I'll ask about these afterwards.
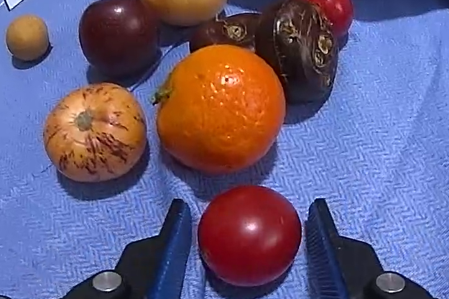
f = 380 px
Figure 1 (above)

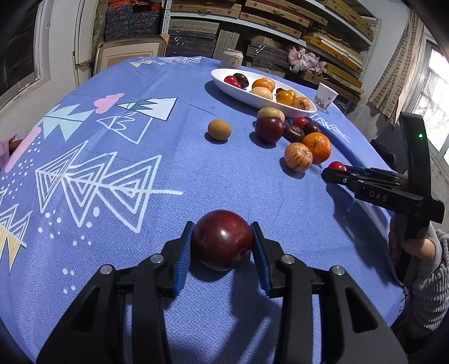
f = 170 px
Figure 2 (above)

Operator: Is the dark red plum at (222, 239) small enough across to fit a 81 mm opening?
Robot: Yes.
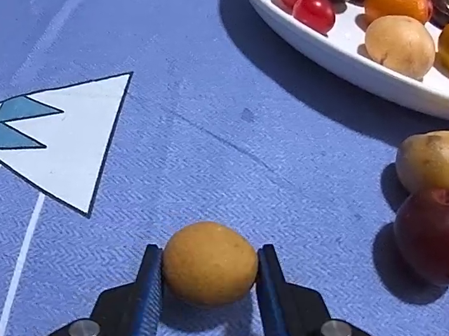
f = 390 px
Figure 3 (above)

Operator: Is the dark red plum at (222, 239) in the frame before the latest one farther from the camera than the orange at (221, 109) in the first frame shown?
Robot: No.
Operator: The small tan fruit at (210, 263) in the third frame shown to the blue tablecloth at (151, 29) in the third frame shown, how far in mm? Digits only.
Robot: 180
